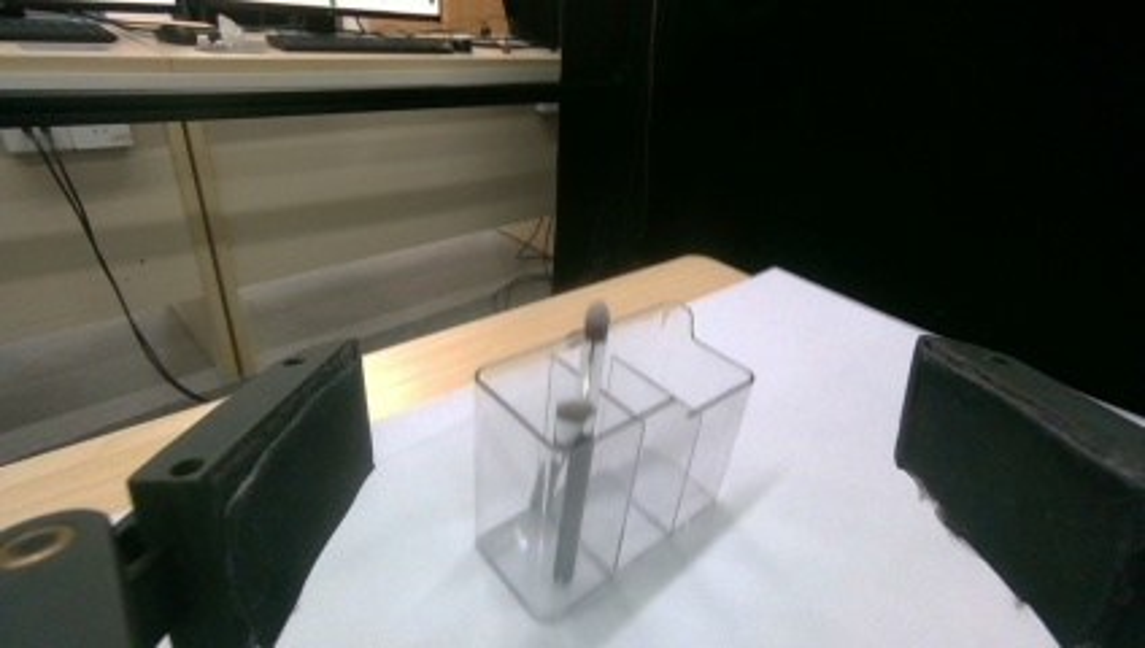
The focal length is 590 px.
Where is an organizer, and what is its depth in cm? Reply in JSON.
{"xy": [614, 452], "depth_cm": 22.3}
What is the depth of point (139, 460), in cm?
34.1
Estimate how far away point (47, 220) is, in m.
1.03
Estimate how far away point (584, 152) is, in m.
1.36
